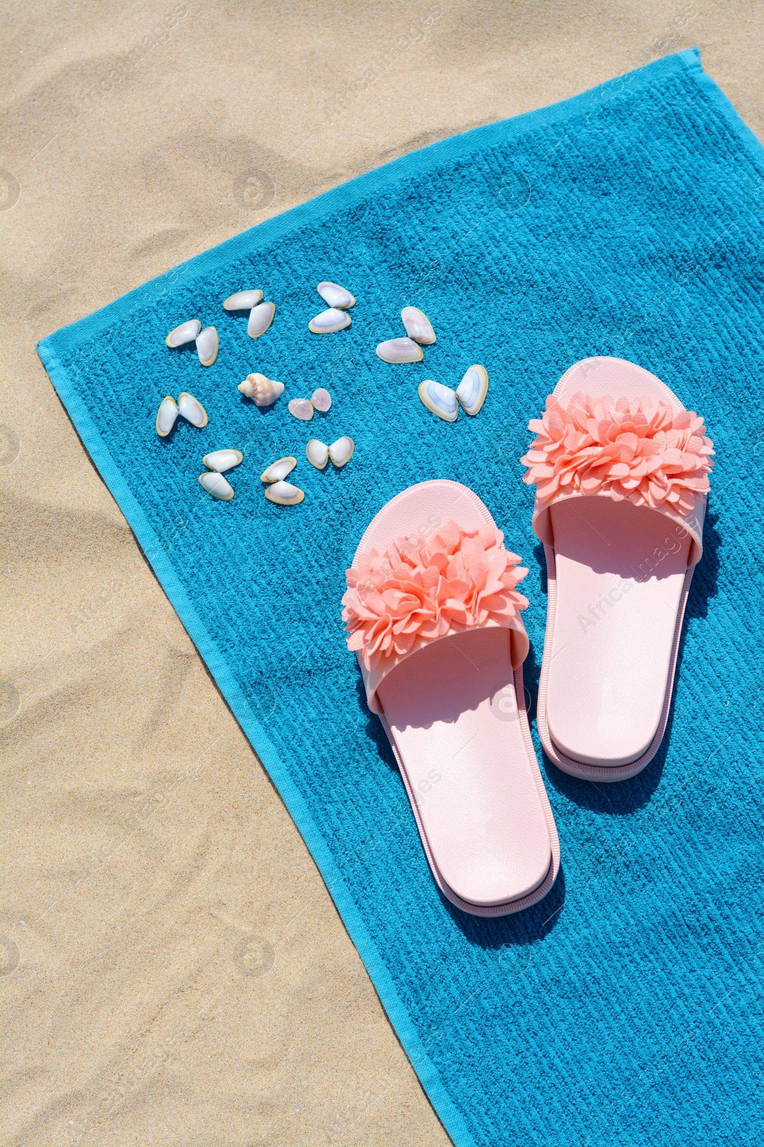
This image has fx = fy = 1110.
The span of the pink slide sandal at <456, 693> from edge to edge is 89 mm.
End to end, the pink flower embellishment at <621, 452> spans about 103 mm.
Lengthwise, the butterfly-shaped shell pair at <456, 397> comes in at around 40 mm.
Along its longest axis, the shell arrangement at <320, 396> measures 206 mm.
